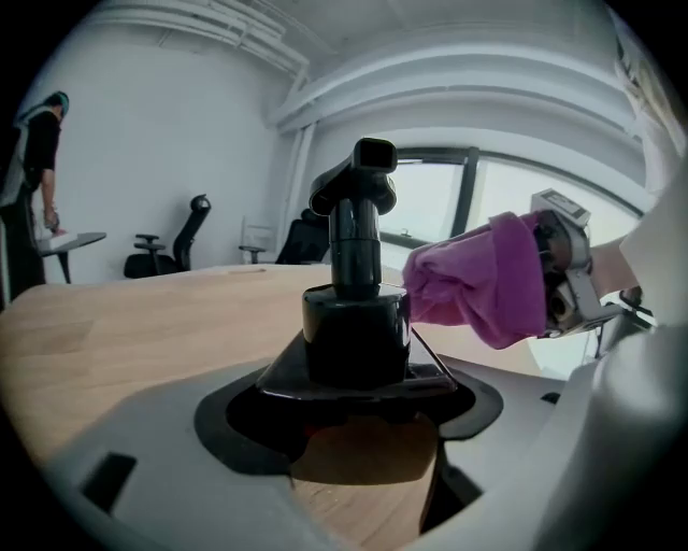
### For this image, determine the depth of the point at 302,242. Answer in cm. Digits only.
142

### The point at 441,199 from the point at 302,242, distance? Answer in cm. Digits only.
126

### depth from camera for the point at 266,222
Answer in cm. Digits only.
183

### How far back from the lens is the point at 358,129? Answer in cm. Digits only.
122

